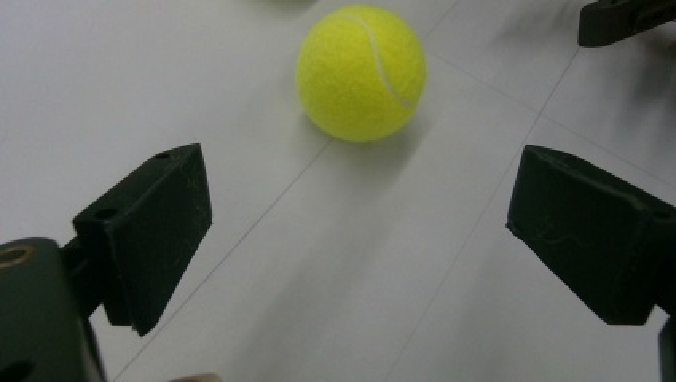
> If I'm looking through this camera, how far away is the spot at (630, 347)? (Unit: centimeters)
16.1 centimeters
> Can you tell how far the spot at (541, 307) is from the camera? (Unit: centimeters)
16.6 centimeters
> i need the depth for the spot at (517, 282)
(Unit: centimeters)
17.1 centimeters
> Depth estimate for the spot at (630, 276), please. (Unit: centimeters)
6.3 centimeters
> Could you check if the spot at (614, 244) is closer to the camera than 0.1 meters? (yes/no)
Yes
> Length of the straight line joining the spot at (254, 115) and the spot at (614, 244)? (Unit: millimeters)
179 millimeters
